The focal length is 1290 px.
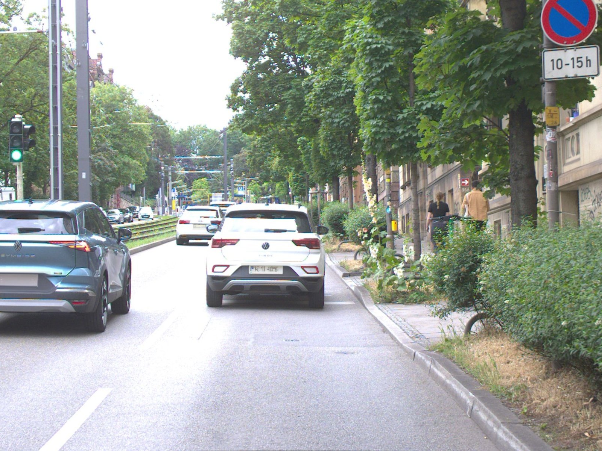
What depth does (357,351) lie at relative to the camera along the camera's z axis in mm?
13808

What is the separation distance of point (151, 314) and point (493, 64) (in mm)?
8705

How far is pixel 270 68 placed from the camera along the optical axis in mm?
46179

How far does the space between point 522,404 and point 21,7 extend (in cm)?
6562

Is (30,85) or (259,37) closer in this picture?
(259,37)

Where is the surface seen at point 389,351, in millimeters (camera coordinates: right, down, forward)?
(955, 1340, 13844)

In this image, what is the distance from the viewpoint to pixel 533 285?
7.77 m

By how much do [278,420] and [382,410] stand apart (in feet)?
3.18

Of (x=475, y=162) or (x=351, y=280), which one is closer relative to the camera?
(x=475, y=162)

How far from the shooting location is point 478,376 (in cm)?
1035

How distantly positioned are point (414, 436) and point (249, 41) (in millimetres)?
36666

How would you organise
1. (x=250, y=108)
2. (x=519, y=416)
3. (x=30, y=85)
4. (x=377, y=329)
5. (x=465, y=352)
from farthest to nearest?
(x=30, y=85) > (x=250, y=108) > (x=377, y=329) > (x=465, y=352) > (x=519, y=416)

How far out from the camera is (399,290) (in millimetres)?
19819

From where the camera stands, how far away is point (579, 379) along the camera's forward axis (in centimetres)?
887

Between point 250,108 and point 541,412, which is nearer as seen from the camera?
point 541,412

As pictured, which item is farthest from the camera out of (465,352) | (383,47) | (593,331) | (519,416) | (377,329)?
(383,47)

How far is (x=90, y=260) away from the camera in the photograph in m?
14.1

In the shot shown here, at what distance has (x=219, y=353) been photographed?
13.5 meters

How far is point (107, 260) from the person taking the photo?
14.7 meters

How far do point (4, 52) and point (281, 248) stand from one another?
6051 centimetres

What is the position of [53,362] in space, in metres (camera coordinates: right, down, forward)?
(-2.39, 1.32, 12.44)

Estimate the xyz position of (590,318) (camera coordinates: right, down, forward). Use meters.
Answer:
(1.43, 0.46, 6.37)

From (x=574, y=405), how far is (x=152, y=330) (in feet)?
26.9
